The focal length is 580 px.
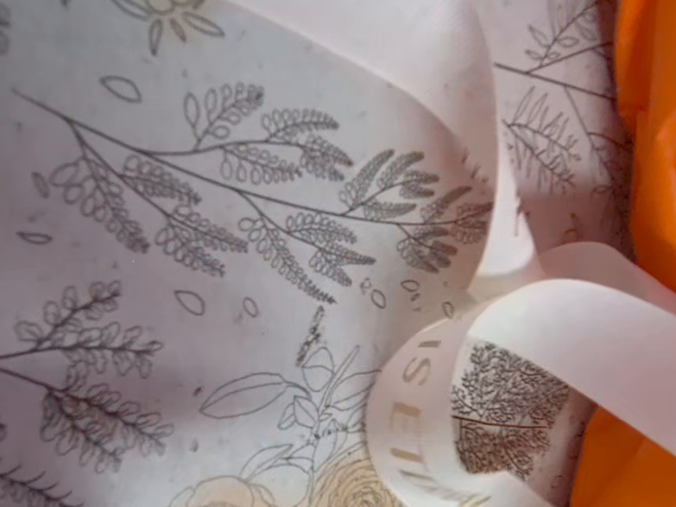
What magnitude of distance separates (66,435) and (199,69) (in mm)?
66

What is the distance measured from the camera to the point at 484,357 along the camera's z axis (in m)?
0.166

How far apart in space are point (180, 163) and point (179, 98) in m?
0.010

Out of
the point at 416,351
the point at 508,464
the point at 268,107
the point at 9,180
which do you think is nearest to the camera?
the point at 9,180

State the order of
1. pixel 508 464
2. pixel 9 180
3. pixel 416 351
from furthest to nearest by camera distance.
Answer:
pixel 508 464
pixel 416 351
pixel 9 180

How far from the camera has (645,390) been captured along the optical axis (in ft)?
0.436

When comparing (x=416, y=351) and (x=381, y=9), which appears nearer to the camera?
(x=381, y=9)

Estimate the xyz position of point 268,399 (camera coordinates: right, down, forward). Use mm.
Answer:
(-16, 31, 125)

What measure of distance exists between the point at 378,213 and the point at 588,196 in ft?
0.272

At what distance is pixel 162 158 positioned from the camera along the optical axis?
104mm

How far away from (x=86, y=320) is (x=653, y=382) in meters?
0.122

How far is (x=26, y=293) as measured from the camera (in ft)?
0.307

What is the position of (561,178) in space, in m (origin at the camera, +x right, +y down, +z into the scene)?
(0.064, -0.019, 0.174)

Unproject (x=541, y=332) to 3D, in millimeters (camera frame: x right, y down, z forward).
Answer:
(48, 18, 137)

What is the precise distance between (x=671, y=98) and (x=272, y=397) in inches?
4.70

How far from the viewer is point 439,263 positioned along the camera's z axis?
0.150 m

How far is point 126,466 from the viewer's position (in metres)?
0.107

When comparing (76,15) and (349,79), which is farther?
(349,79)

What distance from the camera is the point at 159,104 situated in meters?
0.103

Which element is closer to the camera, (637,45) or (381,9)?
(381,9)

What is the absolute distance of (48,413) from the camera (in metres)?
0.097

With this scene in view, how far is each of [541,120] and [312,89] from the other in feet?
0.245

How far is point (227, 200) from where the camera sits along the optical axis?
0.371 feet
